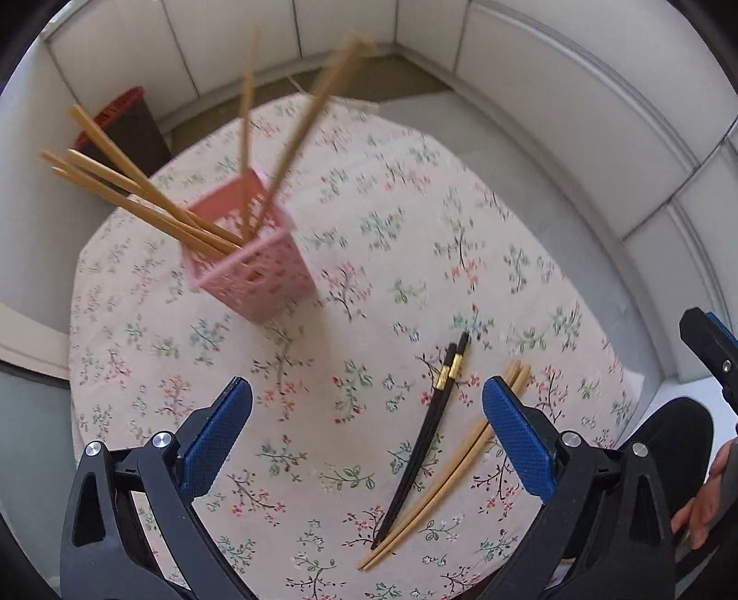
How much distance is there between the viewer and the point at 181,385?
217 millimetres

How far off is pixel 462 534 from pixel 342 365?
0.188 metres

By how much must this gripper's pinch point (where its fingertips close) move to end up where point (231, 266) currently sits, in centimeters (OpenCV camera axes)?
(-8.0, -5.6, 2.1)

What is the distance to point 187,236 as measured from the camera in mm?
160

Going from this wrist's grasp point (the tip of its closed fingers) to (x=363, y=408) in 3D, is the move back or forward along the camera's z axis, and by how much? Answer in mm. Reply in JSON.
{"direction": "forward", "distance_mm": 85}

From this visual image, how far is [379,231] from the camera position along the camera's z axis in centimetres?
27.1

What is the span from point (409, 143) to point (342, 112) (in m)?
0.113

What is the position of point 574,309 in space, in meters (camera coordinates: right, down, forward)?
(0.216, 0.008, 0.243)

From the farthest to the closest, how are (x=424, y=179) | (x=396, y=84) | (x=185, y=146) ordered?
(x=396, y=84), (x=185, y=146), (x=424, y=179)

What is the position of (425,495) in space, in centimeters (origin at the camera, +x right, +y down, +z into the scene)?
(4.6, 15.7, 18.9)

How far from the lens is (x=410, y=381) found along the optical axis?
223mm

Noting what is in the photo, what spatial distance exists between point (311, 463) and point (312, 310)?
0.130 metres

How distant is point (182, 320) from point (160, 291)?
0.052m

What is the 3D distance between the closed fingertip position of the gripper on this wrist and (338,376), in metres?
0.100

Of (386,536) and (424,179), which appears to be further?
(424,179)

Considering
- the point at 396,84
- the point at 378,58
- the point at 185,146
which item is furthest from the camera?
the point at 378,58

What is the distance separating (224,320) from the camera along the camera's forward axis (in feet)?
0.786

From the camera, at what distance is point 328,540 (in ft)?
0.570

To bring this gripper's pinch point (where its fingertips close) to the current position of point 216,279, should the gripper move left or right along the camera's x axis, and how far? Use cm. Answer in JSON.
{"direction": "left", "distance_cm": 9.1}

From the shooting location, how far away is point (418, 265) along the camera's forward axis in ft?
0.848

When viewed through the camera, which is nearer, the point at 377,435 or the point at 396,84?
the point at 377,435

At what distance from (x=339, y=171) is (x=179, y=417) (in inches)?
12.12

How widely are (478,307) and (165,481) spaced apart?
25.2 cm

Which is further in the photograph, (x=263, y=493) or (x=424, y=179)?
(x=424, y=179)

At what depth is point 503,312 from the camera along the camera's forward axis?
243mm

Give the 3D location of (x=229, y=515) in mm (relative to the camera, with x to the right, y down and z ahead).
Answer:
(-124, 189, 176)

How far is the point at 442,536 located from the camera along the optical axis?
17.5 centimetres
